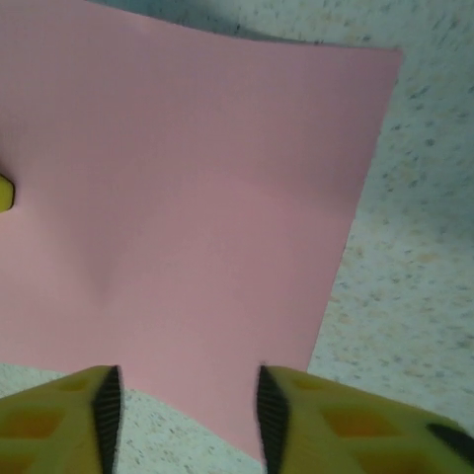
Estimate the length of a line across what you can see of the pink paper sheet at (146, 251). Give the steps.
True size ≈ 20.5 cm
Edge pixels: (125, 383), (182, 27)
Size in the image = sqrt((182 - 125)^2 + (383 - 27)^2) = 361 px
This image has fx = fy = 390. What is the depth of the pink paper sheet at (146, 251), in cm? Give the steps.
Distance = focal length * true size / size in the image = 390 * 20.5 / 361 = 22.1 cm
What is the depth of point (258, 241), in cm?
19.1
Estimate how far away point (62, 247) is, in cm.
20.8
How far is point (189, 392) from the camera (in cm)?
21.3
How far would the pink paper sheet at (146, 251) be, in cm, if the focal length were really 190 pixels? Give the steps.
Distance = focal length * true size / size in the image = 190 * 20.5 / 361 = 10.8 cm
